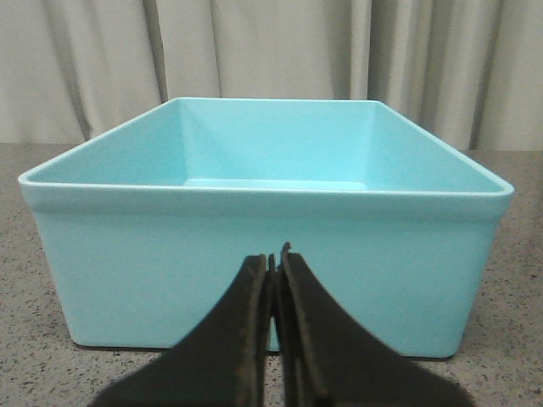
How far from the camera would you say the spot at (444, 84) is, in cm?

67.9

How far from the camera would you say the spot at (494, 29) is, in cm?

65.6

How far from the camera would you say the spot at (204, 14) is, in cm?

61.6

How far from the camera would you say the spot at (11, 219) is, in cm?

40.5

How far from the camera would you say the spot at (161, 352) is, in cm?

23.5

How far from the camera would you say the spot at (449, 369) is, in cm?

22.4

